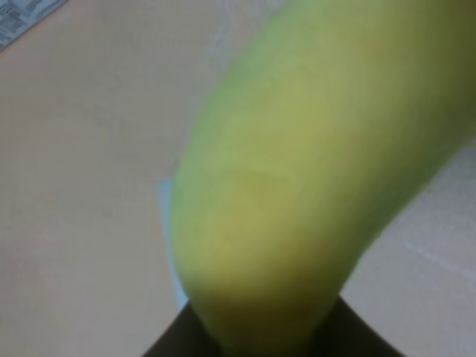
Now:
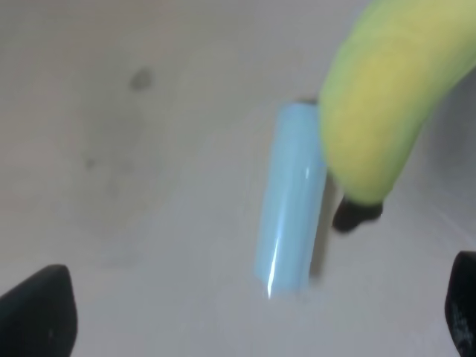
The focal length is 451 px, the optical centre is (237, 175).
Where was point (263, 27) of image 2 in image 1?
[101, 85]
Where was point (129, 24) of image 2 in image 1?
out of view
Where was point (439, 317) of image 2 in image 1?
out of view
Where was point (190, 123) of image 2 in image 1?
[53, 239]
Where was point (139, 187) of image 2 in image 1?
[19, 344]
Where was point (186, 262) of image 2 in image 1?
out of view
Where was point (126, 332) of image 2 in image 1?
out of view
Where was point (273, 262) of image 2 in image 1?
out of view
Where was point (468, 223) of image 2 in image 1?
[437, 245]
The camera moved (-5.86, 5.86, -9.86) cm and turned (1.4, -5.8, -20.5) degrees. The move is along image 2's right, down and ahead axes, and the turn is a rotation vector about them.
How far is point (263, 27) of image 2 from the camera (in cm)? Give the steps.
Match in image 1: (101, 85)
Lens distortion: small
Corrected for the turn = (101, 85) rotated by (-1.4, 5.8, 20.5) degrees = (186, 65)
Disparity in x = 186 − 263 = -77 px
Pixels from centre = 186 − 237 = -51 px
Depth = (focal length × move right − pixels from centre × move ahead) / disparity = (451 × (-5.86) − (-51) × (-9.86)) / (-77) = (-2642.86 − 502.86) / (-77) = -3145.72 / (-77) = 40.9 cm
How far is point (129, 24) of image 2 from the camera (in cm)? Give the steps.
Match in image 1: out of view, so can't triangulate
Depth by eye ≈ 43.9 cm
